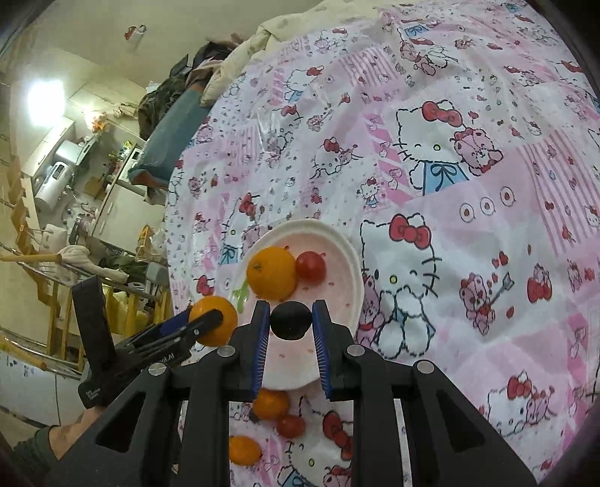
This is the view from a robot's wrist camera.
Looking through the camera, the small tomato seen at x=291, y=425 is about nineteen centimetres away.
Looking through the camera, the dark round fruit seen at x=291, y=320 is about twelve centimetres away.
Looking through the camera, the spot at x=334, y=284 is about twenty-four centimetres away.
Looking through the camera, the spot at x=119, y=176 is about two hundred four centimetres away.
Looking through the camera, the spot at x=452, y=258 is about sixteen centimetres away.
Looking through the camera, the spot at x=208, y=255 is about forty centimetres away.
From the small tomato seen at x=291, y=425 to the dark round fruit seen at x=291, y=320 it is sixteen centimetres.
